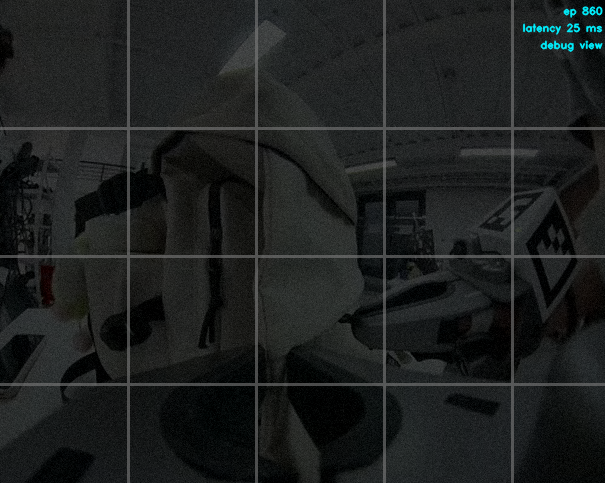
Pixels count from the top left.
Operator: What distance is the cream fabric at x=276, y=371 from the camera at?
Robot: 0.094 m
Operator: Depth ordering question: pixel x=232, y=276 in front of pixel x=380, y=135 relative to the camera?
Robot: yes
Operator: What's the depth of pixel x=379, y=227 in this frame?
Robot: 5.157 m
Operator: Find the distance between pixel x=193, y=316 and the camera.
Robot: 0.114 m
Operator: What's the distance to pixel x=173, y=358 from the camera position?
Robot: 0.111 m
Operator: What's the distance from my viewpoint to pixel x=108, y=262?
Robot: 0.093 m
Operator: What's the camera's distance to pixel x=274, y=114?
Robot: 0.133 m
